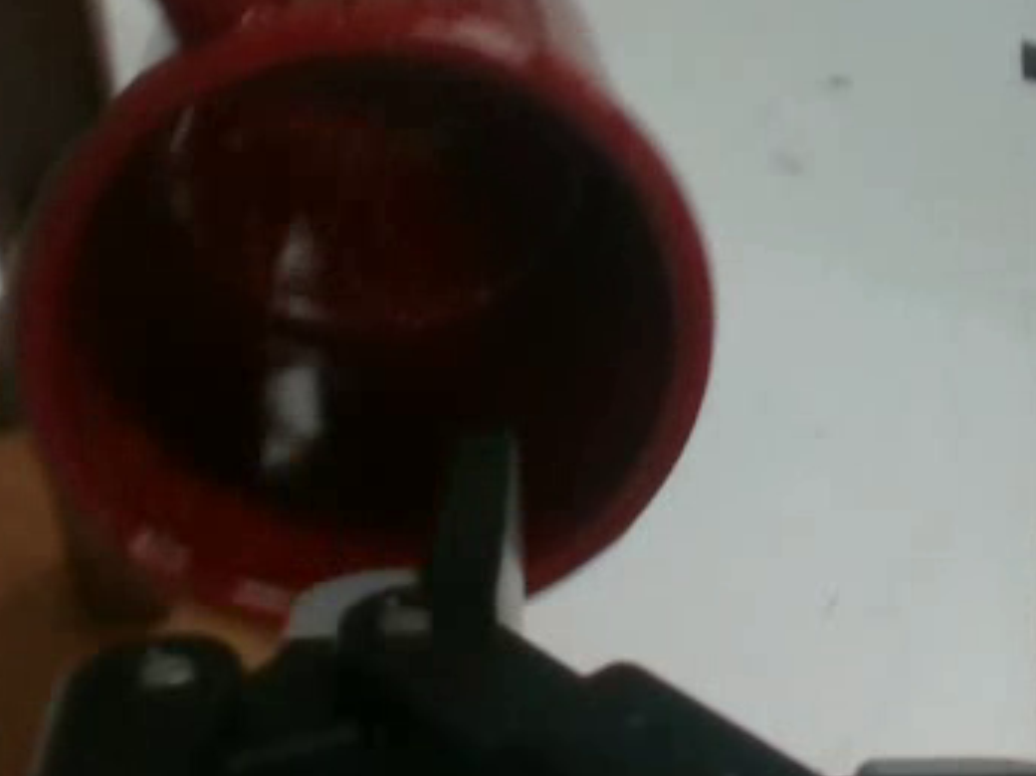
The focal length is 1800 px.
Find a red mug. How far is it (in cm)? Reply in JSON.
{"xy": [368, 231], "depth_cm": 34.3}
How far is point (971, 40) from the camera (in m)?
0.639
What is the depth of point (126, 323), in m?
0.297
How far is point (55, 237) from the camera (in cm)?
24.5
